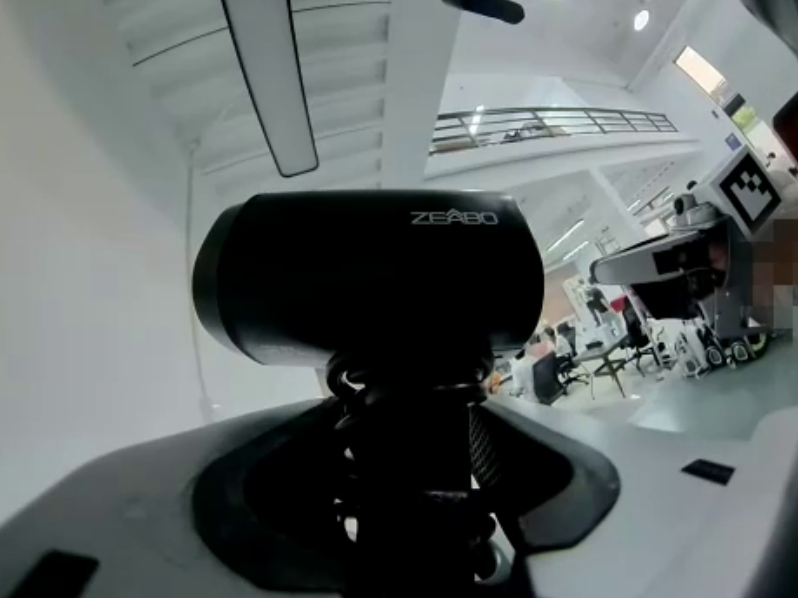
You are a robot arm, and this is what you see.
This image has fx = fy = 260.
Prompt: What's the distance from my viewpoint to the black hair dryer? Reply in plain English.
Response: Roughly 9.6 centimetres from the viewpoint.

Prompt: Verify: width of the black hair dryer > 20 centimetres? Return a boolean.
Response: false

